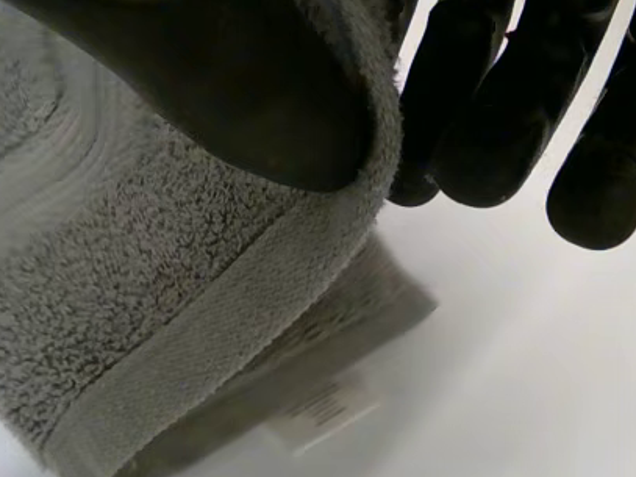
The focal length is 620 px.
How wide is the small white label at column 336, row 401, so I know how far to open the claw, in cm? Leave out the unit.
1.9

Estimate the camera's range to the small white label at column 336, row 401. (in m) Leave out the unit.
0.253

